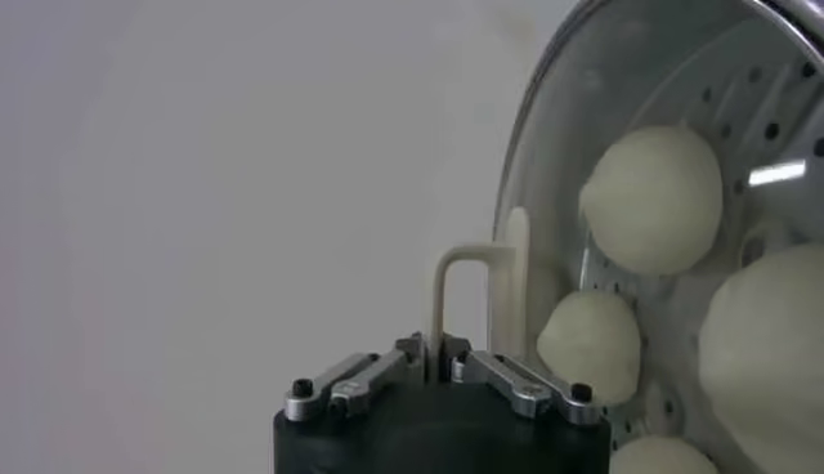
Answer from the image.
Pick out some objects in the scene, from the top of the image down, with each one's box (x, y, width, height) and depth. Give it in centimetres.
white steamed bun: [579, 126, 143, 150], 20.6 cm
white steamed bun: [699, 245, 125, 229], 12.8 cm
white steamed bun: [537, 291, 104, 113], 26.0 cm

